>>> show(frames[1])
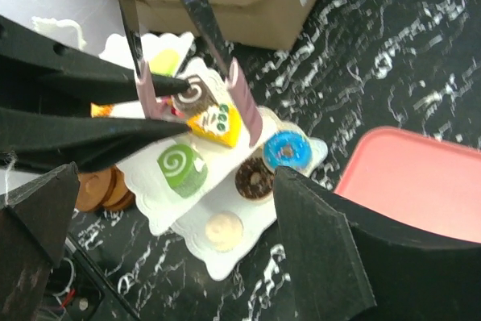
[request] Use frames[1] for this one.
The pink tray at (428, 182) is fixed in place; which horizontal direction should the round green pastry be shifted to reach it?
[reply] right
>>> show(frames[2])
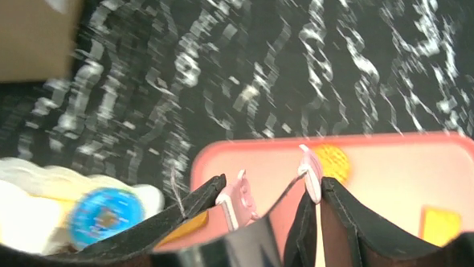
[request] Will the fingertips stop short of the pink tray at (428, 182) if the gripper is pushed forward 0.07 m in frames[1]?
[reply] yes
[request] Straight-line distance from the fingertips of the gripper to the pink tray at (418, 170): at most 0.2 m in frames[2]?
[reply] no
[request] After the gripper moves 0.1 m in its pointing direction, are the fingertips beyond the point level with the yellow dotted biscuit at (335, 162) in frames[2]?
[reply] no
